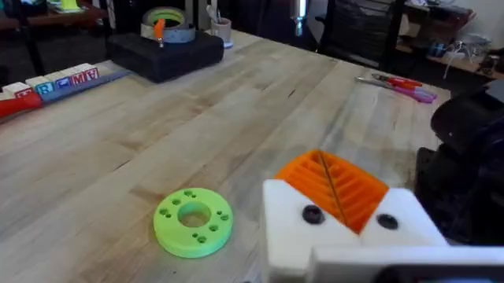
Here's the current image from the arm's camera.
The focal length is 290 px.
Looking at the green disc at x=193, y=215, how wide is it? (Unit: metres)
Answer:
0.085 m.
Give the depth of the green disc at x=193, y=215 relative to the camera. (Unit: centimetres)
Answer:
34.6 cm.
